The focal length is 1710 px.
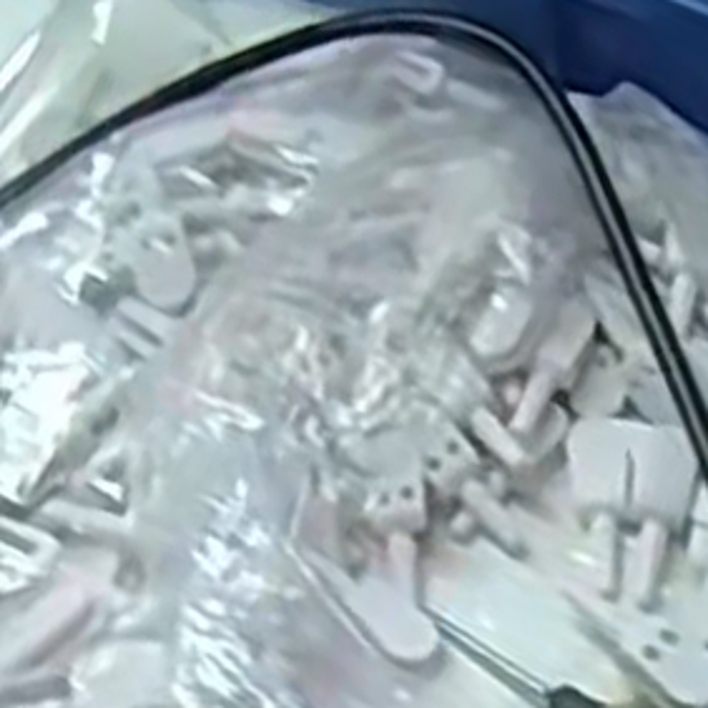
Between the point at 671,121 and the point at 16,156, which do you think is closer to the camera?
the point at 671,121

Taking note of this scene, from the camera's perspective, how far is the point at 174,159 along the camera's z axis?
17.43 inches

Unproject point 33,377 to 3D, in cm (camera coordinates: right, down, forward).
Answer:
(-7.6, 0.5, 41.5)

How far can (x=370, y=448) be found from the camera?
1.316 feet

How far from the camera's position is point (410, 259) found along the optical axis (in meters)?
0.427

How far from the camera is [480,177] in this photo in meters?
0.428

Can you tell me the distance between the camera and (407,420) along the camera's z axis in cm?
39.7

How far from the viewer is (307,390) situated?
40.2 cm

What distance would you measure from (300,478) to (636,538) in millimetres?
81

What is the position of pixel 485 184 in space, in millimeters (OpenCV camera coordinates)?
(33, -42, 427)

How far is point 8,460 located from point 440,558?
10.3 cm

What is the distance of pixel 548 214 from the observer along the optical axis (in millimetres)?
442

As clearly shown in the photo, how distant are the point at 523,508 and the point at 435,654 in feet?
0.161

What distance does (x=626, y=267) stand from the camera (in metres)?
0.435

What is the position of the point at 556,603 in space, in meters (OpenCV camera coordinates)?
(0.047, 0.057, 0.398)

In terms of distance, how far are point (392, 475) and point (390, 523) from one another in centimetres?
1.1

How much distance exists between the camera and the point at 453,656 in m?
0.389

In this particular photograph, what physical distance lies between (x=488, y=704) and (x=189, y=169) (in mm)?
156

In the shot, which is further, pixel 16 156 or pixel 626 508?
pixel 16 156

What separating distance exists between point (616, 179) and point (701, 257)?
34mm
